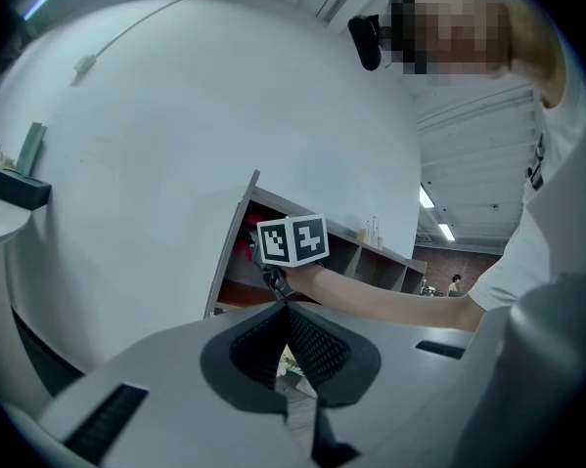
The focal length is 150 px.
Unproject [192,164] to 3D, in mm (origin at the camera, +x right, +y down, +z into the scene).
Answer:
(-264, -181, 319)

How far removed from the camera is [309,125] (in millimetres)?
447

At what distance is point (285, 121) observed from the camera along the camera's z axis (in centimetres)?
41.1

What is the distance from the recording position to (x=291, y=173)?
42.9cm

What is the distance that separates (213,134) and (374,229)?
2.010 feet

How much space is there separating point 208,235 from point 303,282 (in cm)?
27.0

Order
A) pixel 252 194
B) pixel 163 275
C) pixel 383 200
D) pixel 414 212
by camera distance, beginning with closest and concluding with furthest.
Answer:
pixel 252 194 < pixel 163 275 < pixel 383 200 < pixel 414 212

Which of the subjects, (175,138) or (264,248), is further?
(175,138)

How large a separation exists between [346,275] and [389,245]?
42.6 cm

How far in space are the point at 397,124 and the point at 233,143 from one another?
1.03 meters

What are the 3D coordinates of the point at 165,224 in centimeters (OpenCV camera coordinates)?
(-32.0, -2.2, 30.3)

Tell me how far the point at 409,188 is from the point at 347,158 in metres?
0.54

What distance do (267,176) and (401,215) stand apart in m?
0.73

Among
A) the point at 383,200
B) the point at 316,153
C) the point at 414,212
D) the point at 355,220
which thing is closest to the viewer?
the point at 316,153

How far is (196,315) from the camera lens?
0.34 metres

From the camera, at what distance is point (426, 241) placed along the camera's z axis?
14.736ft

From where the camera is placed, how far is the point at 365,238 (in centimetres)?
47.6

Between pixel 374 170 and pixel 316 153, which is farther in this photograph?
pixel 374 170

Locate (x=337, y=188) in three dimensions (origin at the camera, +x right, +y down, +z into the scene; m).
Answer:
(0.158, -0.164, 0.501)

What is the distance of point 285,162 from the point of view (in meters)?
0.42

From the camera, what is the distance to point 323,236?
0.21 meters

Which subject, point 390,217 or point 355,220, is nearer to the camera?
point 355,220

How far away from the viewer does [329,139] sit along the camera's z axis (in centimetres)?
48.2
